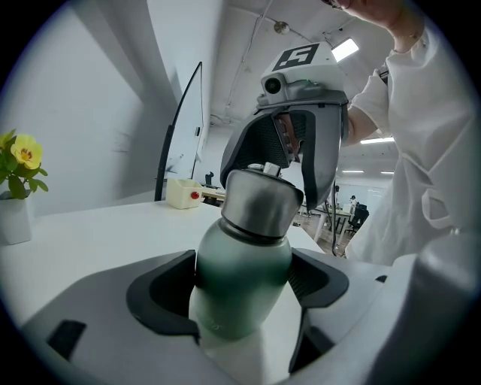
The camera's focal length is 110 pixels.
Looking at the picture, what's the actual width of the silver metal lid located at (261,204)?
51 mm

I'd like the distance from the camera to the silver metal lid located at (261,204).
69 mm

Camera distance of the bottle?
69 mm

